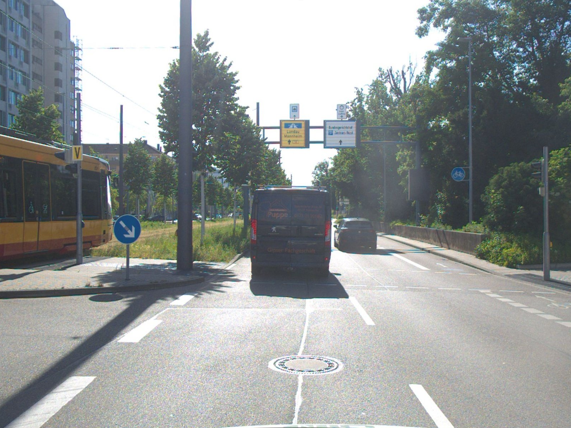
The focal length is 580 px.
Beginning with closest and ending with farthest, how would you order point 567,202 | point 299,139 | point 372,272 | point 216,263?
point 372,272
point 216,263
point 567,202
point 299,139

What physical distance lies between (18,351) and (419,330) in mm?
4969

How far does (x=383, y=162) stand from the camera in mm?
53748

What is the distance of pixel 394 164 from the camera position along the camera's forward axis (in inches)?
2115

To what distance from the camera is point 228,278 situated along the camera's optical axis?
1415cm

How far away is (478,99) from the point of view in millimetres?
27753

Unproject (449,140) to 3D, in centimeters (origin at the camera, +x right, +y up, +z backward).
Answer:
(836, 358, -2922)

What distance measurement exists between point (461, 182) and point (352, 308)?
21.5 meters

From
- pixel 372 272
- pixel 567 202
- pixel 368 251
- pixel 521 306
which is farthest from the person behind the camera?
pixel 368 251

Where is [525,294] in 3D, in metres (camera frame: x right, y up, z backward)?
(5.17, -1.65, -12.29)

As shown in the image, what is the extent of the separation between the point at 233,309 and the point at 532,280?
9436mm

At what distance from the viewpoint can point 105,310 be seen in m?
9.14

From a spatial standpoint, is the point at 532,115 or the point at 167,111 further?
the point at 532,115

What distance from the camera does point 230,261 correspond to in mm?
19030

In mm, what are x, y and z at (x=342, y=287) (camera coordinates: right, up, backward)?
(1228, -1525, -12512)

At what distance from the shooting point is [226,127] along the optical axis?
2118cm

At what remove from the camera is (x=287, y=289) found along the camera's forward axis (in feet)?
39.4

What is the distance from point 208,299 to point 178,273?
452cm

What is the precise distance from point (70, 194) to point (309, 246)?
22.8 ft

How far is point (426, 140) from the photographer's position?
34.5m

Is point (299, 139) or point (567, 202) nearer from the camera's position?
point (567, 202)

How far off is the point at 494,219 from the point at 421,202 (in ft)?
69.7

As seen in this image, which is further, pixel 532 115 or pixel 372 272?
pixel 532 115
